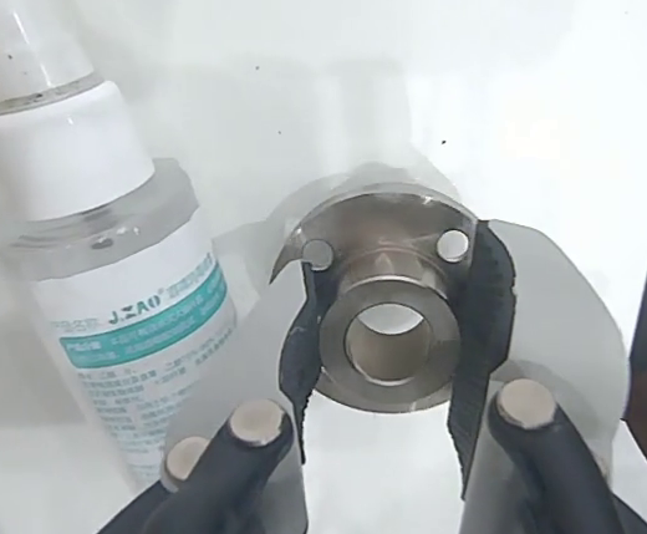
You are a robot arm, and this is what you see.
Q1. I need to know if the point at x=250, y=204 is closer than 7 cm to the camera. Write 1 for yes and 0 for no.
A1. 0

Q2. depth of the white spray bottle @ x=105, y=225
I need it in centimetres.
A2. approx. 11.4 cm

Q3. Find the depth of the point at x=345, y=240. I need it in centimetres.
A3. approx. 12.5 cm

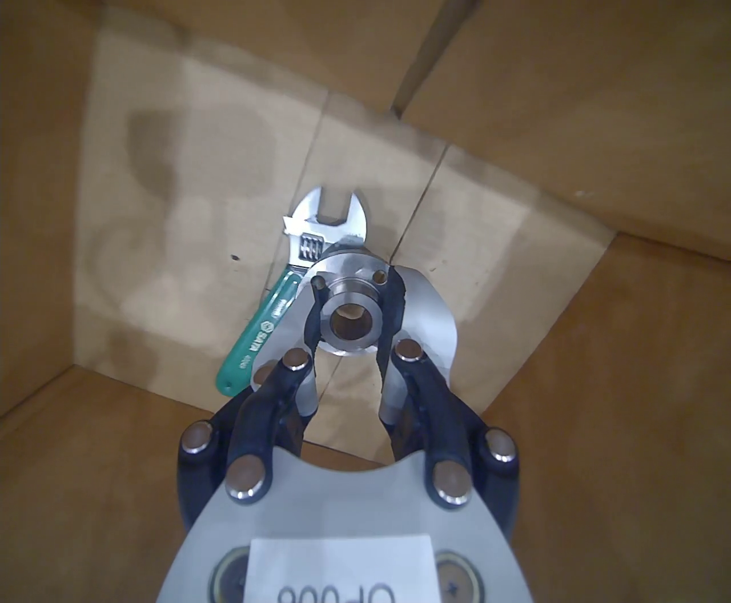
Q4. I need to know if the box @ x=572, y=113 is closer than 10 cm to the camera. Write 1 for yes and 0 for no.
A4. 1

Q5. depth of the point at x=436, y=184
I need it in centimetres.
A5. approx. 14.3 cm

Q6. Find the depth of the point at x=67, y=99. I need it in centimetres.
A6. approx. 12.0 cm

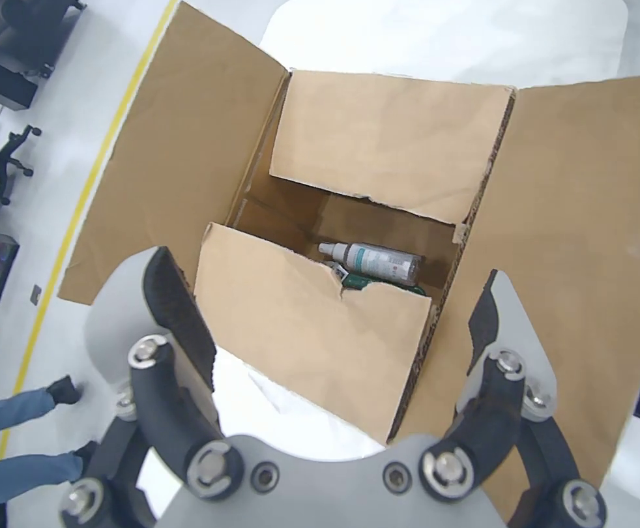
Q7. I need to know if the bottle @ x=379, y=259 is closer than 20 cm to the camera. Write 1 for yes and 0 for no.
A7. 0

Q8. depth of the point at x=331, y=233
I need it in centimetres.
A8. approx. 46.4 cm

Q9. Find the depth of the point at x=24, y=261. I need it in centimetres.
A9. approx. 232.3 cm

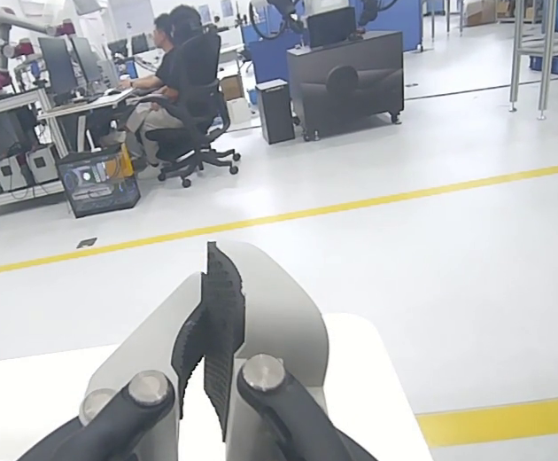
Q10. I need to know if the point at x=46, y=406 is closer than 30 cm to the camera. Write 1 for yes and 0 for no.
A10. 0

Q11. depth of the point at x=368, y=62
I need it in centimetres.
A11. approx. 374.8 cm

Q12. Find the depth of the point at x=538, y=441. I need it in centimetres.
A12. approx. 108.3 cm

